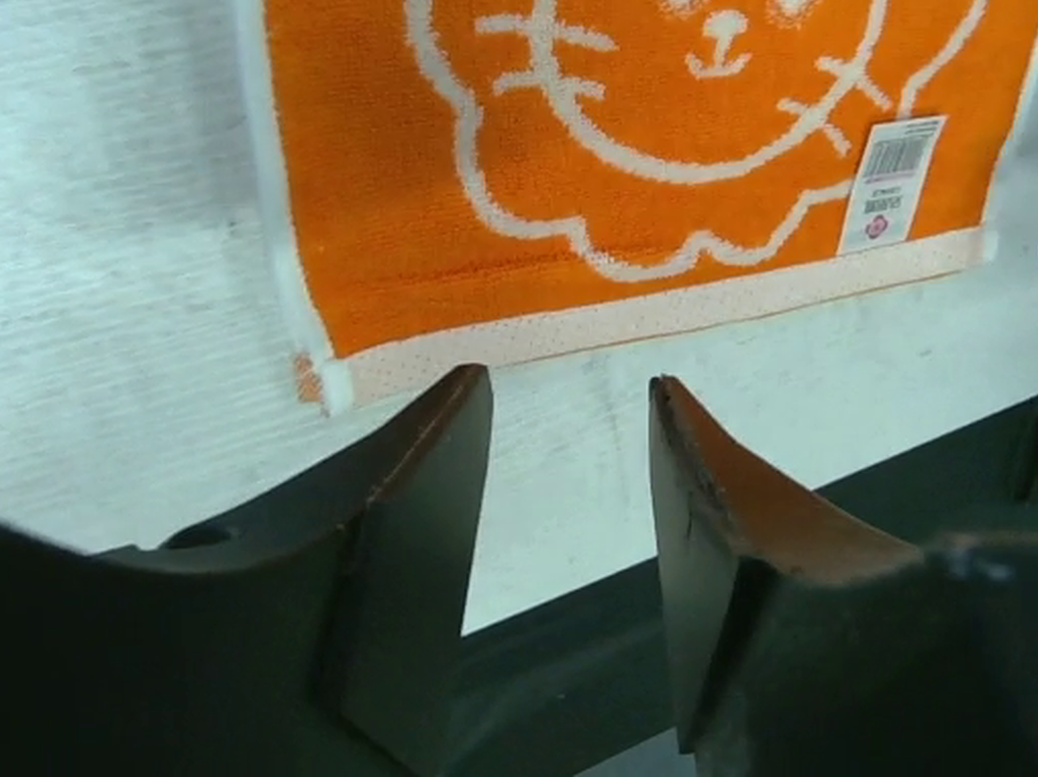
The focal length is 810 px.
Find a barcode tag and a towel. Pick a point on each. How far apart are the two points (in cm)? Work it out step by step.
Barcode tag: at (898, 153), depth ≈ 26.2 cm
Towel: at (608, 72), depth ≈ 20.2 cm
Difference across the image ≈ 9.7 cm
Depth difference = 26.2 - 20.2 = 6.0 cm
Distance = √(difference across the image² + depth difference²) = √(9.7² + 6.0²) = 11.4 cm
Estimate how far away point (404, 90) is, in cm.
18.3
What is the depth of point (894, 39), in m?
0.235
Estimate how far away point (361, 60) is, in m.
0.175
